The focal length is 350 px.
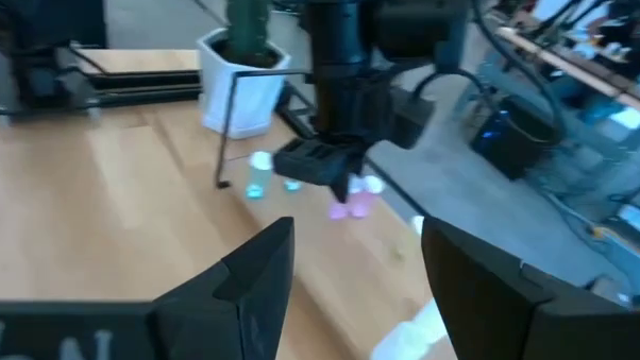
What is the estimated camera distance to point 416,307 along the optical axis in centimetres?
40.4

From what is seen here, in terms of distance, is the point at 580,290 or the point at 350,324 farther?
the point at 350,324

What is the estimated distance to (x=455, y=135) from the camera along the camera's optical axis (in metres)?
3.01

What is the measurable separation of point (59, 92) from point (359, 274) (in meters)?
0.50

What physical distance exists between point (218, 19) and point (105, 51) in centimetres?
275.9

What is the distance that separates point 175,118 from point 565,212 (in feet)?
9.65

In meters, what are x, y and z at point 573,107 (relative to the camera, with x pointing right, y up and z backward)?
(1.947, 0.554, -2.606)

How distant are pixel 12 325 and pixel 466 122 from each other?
11.835 feet

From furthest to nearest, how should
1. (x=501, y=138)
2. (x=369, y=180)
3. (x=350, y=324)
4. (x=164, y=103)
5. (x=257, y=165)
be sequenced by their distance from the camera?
(x=501, y=138) > (x=164, y=103) > (x=369, y=180) > (x=257, y=165) > (x=350, y=324)

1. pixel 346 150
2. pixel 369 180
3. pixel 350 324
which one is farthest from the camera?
pixel 369 180

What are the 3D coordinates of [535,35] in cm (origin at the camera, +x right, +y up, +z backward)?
(153.0, 102.6, -241.0)

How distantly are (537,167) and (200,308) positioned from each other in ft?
10.82

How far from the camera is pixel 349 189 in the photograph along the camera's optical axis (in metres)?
0.37

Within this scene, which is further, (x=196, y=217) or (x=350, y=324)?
(x=196, y=217)

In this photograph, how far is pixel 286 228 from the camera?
0.10 meters

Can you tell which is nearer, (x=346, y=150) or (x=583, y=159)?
(x=346, y=150)

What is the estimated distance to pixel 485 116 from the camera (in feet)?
10.73

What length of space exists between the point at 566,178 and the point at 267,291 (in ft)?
11.68

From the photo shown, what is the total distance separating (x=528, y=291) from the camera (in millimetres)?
63

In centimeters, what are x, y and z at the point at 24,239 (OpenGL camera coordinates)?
(-31.4, -6.4, -36.4)

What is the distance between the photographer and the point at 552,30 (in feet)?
7.64

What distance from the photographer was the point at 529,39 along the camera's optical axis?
2.42 meters

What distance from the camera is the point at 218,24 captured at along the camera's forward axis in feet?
9.83
